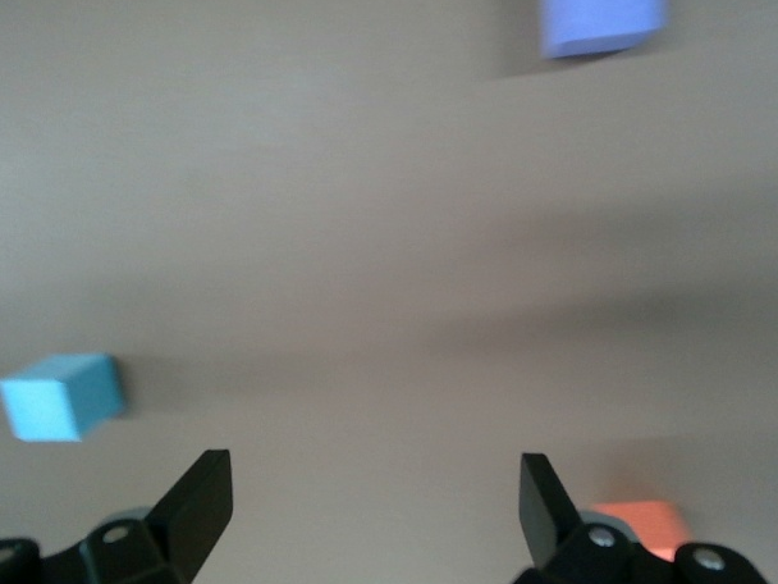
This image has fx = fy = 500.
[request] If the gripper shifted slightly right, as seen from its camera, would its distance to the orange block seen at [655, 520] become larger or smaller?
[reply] Smaller
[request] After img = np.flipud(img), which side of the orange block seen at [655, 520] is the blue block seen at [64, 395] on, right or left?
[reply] Left
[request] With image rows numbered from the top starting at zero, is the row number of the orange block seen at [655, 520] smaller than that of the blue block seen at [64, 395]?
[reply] No
